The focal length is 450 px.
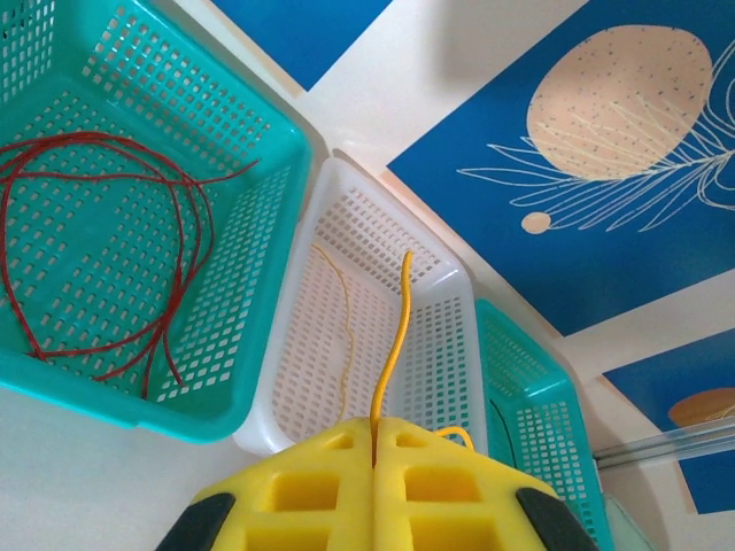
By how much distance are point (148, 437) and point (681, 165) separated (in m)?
0.595

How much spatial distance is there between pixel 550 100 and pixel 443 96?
0.364 feet

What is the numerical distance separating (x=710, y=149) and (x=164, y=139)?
58.4 centimetres

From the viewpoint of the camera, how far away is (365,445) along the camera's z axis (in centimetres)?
7.8

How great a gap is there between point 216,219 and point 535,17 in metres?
0.369

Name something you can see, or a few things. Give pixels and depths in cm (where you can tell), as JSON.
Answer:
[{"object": "yellow cable", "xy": [400, 334]}, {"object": "white basket", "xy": [379, 189], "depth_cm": 55.0}, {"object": "thin yellowish wire", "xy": [348, 309]}, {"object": "red cable", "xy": [116, 230]}]

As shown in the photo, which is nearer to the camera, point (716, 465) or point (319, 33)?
point (319, 33)

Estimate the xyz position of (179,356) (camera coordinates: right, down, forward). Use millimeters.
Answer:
(-149, 64, 355)

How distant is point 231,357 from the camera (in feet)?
1.031

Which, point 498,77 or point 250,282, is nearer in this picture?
point 250,282

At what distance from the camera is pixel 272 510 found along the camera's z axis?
64 millimetres

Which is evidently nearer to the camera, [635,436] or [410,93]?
[410,93]

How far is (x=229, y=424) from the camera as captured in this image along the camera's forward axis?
10.70 inches

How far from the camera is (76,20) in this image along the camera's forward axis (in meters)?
0.393

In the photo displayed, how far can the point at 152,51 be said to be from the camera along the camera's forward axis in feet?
1.380

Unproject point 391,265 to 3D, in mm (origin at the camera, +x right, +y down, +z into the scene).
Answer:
(31, -12, 609)

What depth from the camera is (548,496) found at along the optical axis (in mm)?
63

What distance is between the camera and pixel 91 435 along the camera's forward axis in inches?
12.17
